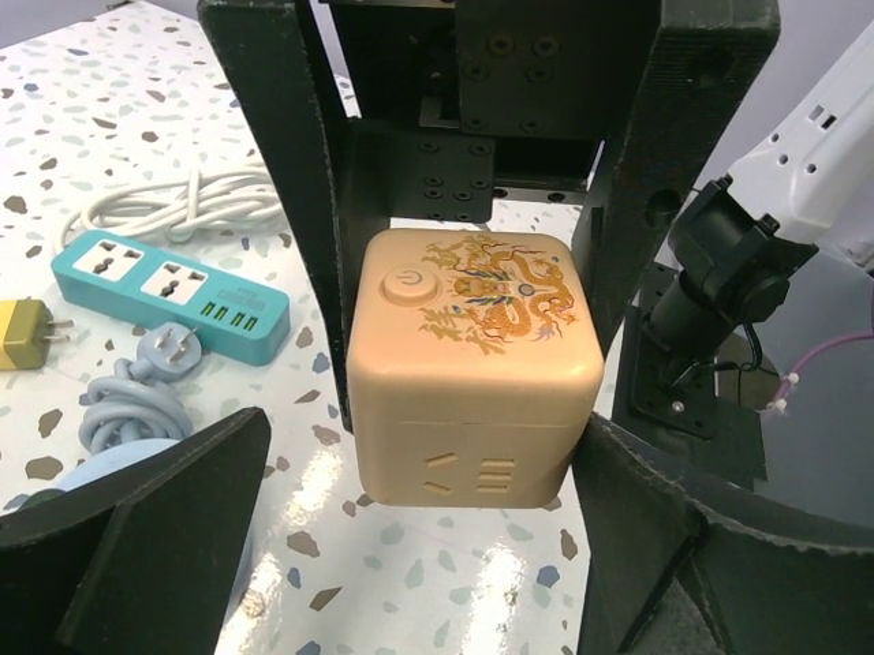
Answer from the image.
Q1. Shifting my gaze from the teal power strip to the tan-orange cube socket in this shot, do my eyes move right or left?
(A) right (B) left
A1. A

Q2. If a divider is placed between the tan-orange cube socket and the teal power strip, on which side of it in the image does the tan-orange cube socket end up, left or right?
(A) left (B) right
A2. B

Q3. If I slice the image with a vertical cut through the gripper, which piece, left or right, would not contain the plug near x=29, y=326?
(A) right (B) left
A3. A

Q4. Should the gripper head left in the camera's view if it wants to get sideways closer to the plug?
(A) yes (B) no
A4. A

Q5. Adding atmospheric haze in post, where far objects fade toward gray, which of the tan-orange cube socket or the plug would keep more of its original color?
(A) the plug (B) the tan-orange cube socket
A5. B

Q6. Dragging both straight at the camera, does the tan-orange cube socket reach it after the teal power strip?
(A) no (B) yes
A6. A

